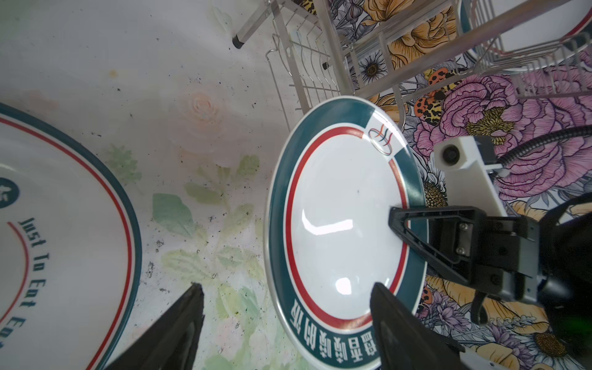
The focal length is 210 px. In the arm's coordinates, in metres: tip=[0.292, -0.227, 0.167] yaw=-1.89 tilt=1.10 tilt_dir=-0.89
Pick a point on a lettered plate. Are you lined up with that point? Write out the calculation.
Lettered plate: pixel (71, 247)
Spot straight below the gripper: (267, 295)
Gap right in the image ≈ -0.069 m
Gap up in the image ≈ 0.025 m
Image right, in the arm's axes = (cos(yaw), sin(yaw)) = (cos(-1.89), sin(-1.89)) = (-0.314, -0.949)
Image up, in the arm's axes = (-sin(yaw), cos(yaw)) = (0.949, -0.314)
Move = gap right × image right + gap up × image up = -0.069 × (-0.314, -0.949) + 0.025 × (0.949, -0.314) = (0.045, 0.058) m
Goal = tip + move = (0.292, -0.227) + (0.045, 0.058) = (0.337, -0.169) m
Length of the move = √(0.045² + 0.058²) = 0.073 m
Lined up (within 0.02 m)? 0.073 ≥ 0.02, so no
